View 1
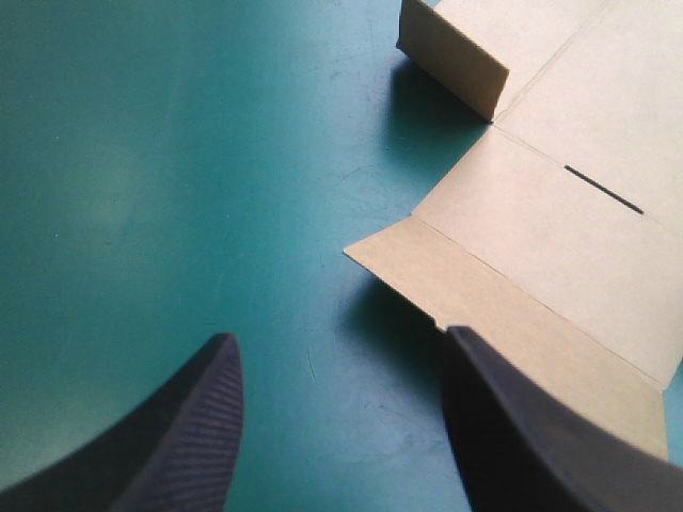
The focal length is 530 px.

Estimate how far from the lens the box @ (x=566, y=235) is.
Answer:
It's 35.3 centimetres away.
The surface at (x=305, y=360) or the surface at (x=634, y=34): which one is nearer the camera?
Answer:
The surface at (x=305, y=360), by the look of it.
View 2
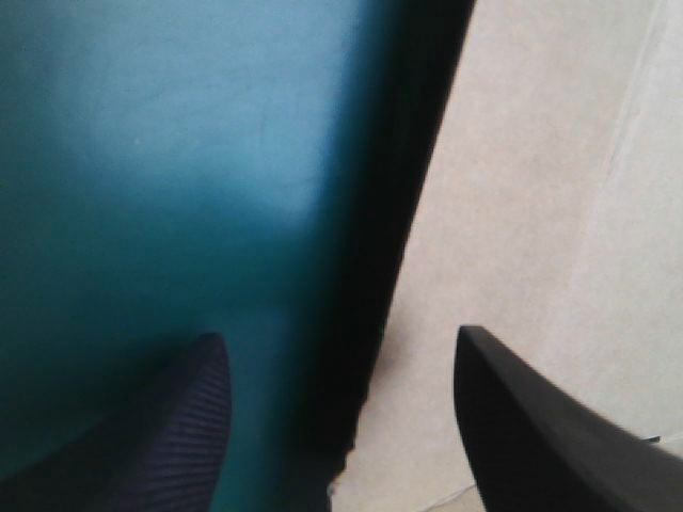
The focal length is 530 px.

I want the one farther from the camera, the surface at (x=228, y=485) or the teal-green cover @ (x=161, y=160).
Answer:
I'd go with the surface at (x=228, y=485).
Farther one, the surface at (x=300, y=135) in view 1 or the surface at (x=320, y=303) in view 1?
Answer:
The surface at (x=300, y=135) in view 1 is the farther one.
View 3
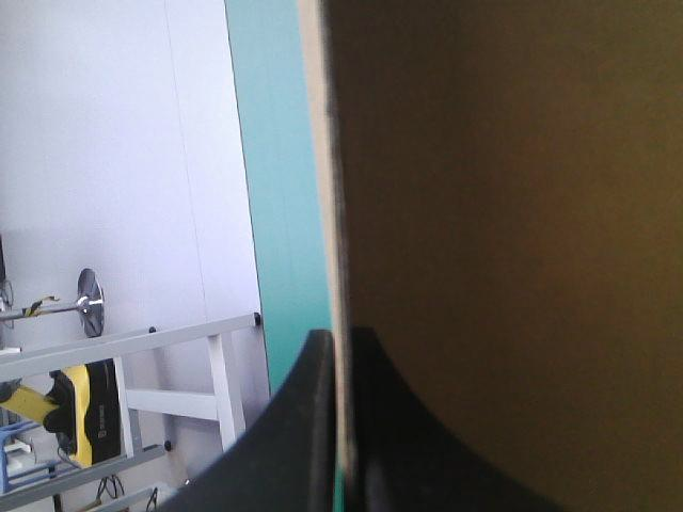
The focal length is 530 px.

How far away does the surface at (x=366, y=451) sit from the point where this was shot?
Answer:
About 7.4 centimetres from the camera.
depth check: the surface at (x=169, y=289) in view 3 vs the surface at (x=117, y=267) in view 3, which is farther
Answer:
My answer is the surface at (x=117, y=267) in view 3.
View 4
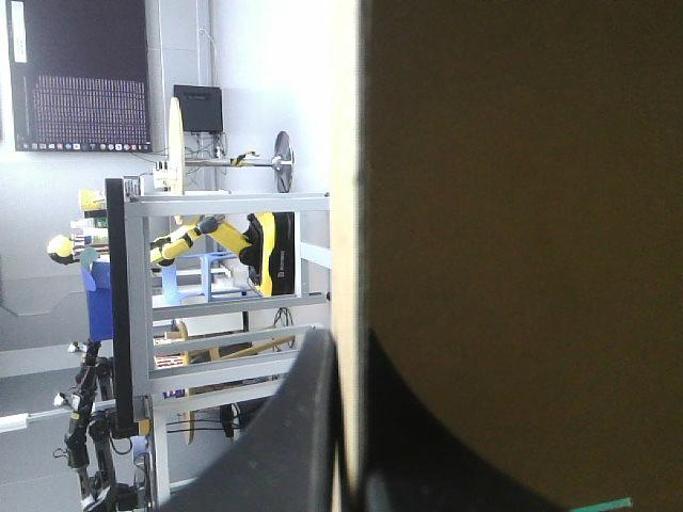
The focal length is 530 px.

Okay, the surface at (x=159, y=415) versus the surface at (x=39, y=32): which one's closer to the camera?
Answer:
The surface at (x=159, y=415) is nearer the lens.
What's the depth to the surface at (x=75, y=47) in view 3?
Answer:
It's roughly 268.6 centimetres from the lens.
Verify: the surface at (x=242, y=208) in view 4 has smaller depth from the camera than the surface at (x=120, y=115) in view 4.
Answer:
yes
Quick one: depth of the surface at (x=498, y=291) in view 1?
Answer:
Depth: 32.1 centimetres.
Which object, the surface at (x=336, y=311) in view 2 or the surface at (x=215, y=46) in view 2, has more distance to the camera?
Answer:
That would be the surface at (x=336, y=311) in view 2.
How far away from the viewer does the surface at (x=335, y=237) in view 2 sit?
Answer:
About 13.5 centimetres from the camera.
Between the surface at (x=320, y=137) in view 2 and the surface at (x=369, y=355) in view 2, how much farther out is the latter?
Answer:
Close to 2.4 centimetres.
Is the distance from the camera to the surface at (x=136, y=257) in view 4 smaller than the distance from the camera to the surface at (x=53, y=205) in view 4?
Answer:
yes
